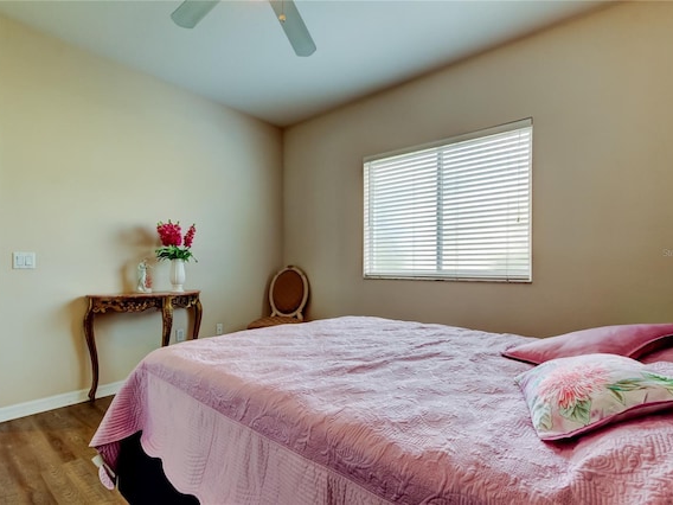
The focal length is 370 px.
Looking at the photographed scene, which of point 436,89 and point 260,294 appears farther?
point 260,294

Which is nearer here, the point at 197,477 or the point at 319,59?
the point at 197,477

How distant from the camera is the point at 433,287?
307cm

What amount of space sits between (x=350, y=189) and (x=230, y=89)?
1416 millimetres

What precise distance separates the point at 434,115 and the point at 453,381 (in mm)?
2471

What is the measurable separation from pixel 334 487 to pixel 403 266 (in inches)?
102

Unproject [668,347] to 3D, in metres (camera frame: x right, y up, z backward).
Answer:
(1.19, -0.34, -1.39)

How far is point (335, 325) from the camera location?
2.13m

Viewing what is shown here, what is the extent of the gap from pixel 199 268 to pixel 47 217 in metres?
1.22

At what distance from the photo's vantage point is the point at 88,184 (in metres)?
2.77

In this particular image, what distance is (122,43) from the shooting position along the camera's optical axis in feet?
8.78

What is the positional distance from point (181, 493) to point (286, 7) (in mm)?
2017

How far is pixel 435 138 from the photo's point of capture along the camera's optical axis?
10.0 feet

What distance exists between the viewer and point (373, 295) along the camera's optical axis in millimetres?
3451

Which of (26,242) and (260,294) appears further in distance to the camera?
(260,294)

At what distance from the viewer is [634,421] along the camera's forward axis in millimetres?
743

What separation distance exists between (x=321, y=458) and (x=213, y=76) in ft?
10.4

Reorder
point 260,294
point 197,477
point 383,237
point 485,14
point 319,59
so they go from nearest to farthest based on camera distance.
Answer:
point 197,477
point 485,14
point 319,59
point 383,237
point 260,294

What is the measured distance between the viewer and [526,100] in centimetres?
262

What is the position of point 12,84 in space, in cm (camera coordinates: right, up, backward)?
(-215, 111, -242)

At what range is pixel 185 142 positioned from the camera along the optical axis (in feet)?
11.1

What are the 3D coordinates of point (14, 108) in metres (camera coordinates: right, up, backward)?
(-2.14, 0.96, -2.43)

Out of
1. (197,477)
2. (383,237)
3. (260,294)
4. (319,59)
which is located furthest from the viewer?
(260,294)
